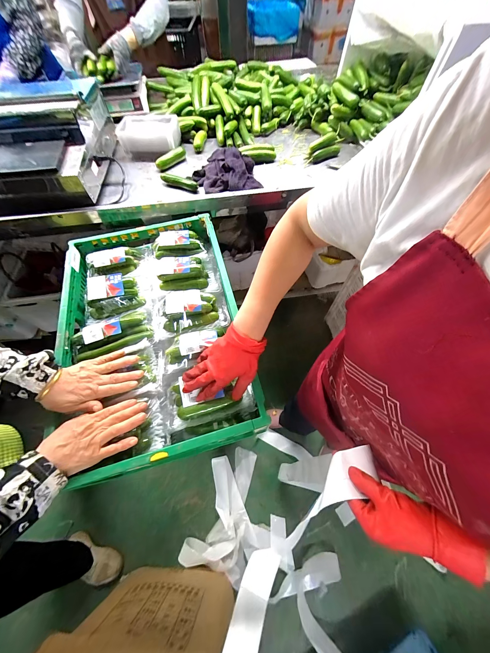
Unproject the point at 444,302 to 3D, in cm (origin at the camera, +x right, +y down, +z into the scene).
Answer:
(15.0, -1.8, 17.3)

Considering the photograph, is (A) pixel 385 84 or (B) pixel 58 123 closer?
(B) pixel 58 123

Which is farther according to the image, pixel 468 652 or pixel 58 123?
pixel 468 652

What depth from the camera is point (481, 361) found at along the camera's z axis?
154 millimetres

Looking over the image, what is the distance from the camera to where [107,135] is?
845 millimetres

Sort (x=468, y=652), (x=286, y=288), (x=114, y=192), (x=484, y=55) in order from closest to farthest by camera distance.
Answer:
(x=484, y=55)
(x=286, y=288)
(x=114, y=192)
(x=468, y=652)

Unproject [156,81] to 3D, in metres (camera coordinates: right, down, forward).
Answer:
(-0.398, -1.110, 1.040)

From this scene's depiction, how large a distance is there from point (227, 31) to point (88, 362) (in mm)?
2179

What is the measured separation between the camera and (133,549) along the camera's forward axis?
3.130ft

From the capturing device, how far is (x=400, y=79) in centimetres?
76.1

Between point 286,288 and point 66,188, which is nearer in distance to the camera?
point 286,288

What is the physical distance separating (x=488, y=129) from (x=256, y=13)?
2613 millimetres

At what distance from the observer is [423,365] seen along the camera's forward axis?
188mm

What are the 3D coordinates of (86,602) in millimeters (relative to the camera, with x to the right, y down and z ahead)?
(-599, 1043, 869)

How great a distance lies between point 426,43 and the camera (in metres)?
0.574

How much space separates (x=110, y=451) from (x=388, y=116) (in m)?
1.217

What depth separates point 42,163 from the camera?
635 mm

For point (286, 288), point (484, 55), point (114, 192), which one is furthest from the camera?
point (114, 192)

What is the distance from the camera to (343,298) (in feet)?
3.719

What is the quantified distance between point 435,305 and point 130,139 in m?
1.045

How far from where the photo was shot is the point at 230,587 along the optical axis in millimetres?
836

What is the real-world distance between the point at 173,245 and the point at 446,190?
0.596 metres

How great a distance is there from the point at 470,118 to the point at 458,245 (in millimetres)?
81
